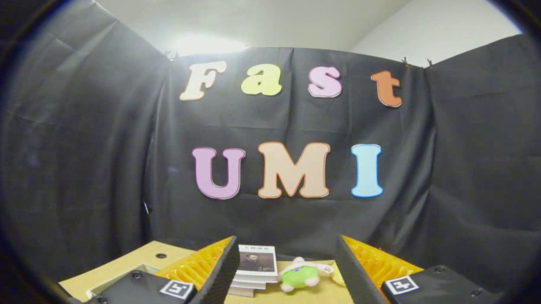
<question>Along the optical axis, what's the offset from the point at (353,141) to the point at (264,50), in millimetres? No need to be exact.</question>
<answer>Approx. 151 millimetres.</answer>
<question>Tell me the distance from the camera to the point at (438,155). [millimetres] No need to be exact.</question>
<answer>Approx. 789 millimetres.</answer>
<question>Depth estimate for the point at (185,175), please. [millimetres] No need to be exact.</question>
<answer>Approx. 1058 millimetres.</answer>
